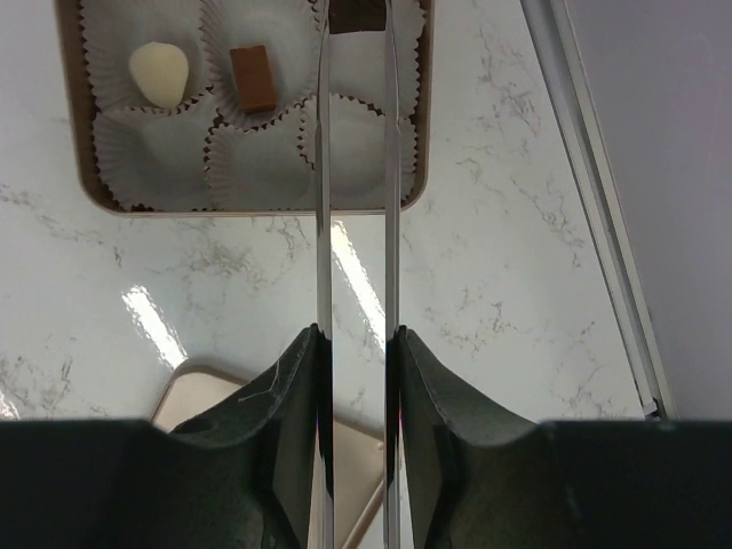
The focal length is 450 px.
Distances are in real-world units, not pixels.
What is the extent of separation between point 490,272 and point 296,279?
14.3 centimetres

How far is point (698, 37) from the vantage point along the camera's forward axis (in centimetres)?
25.7

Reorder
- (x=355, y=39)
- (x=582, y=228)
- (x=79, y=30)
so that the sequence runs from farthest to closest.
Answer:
(x=582, y=228) → (x=355, y=39) → (x=79, y=30)

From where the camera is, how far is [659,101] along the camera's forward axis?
0.968 ft

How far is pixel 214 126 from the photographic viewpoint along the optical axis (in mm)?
255

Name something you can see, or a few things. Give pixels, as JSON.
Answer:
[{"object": "box", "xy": [252, 211]}]

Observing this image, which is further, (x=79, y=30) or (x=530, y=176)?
(x=530, y=176)

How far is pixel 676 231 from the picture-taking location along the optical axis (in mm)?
331

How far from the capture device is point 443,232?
32.1 centimetres

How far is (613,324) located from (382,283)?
199 millimetres

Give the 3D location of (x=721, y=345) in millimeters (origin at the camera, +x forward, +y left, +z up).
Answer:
(347, -281, -55)

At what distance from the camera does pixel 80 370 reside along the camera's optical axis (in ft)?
0.983

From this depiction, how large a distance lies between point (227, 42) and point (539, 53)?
207 mm

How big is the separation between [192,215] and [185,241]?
65 mm

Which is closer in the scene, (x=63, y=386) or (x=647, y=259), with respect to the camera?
(x=63, y=386)

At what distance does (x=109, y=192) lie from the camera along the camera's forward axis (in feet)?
0.814

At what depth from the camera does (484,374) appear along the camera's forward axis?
35.3cm

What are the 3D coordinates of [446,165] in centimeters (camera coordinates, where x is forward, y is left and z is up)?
(31.1, -5.7, 7.7)
